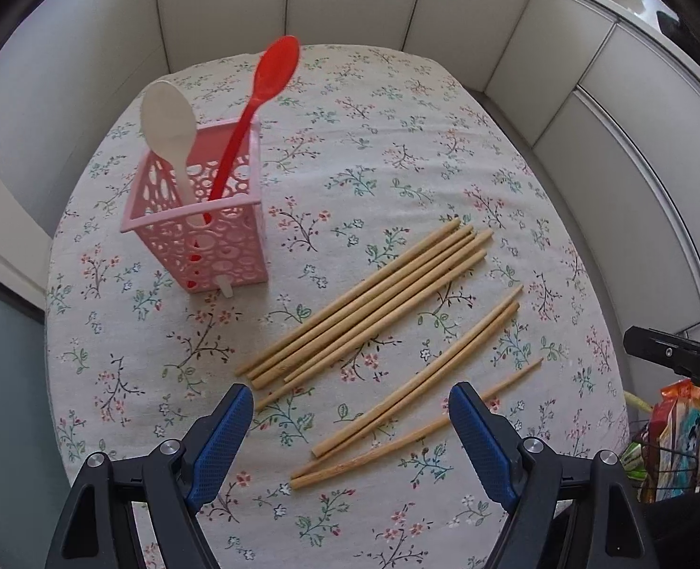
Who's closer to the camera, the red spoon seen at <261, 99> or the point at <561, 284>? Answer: the red spoon seen at <261, 99>
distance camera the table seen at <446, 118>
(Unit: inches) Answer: 14.5 in
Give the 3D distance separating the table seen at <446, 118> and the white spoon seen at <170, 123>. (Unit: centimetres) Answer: 37.4 cm
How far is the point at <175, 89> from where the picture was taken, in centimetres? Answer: 11.6 cm
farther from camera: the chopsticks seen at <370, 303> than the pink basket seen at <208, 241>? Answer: yes
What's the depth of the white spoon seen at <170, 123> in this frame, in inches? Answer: 5.1 in
